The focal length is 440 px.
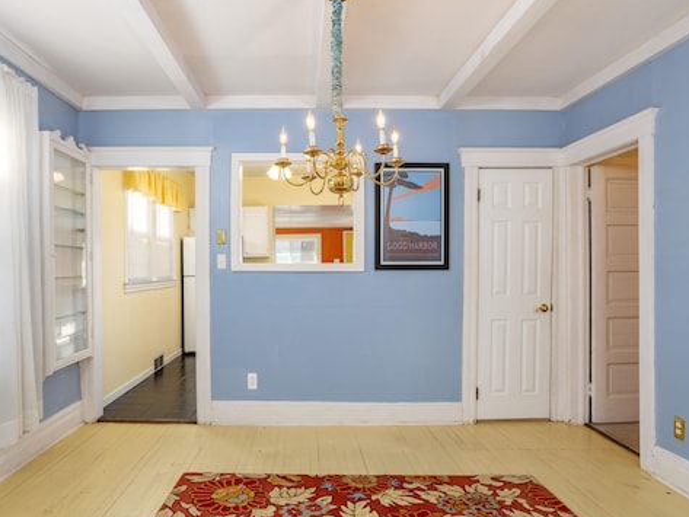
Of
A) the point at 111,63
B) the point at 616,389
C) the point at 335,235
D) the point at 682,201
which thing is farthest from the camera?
the point at 335,235

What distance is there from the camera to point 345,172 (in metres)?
2.04

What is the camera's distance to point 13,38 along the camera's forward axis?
2.57 meters

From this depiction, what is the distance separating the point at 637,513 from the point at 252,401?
2522mm

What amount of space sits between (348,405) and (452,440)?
811mm

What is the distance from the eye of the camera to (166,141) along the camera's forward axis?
136 inches

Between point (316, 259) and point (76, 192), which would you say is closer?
point (76, 192)

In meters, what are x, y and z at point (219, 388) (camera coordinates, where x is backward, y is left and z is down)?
(-3.42, 0.97, 1.01)

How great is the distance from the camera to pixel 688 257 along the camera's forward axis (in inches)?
93.6

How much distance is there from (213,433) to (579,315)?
2928 mm

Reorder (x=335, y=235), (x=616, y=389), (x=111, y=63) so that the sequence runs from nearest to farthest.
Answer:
(x=111, y=63), (x=616, y=389), (x=335, y=235)

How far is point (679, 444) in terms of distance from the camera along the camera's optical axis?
2429 mm

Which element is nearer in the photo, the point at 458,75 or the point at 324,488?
the point at 324,488

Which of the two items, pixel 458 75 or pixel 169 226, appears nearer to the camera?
pixel 458 75

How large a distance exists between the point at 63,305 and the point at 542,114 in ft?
12.8

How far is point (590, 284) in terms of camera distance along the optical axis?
3.41m

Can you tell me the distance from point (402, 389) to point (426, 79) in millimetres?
2335

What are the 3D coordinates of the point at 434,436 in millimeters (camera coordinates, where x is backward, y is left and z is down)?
(-3213, -666, 1306)

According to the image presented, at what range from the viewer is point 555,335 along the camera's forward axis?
3468mm

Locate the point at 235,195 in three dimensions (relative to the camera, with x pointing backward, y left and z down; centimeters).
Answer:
(-345, 85, -49)

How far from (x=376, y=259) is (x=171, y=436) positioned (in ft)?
6.54

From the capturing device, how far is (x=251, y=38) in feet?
8.36

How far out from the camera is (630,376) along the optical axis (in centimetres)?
343
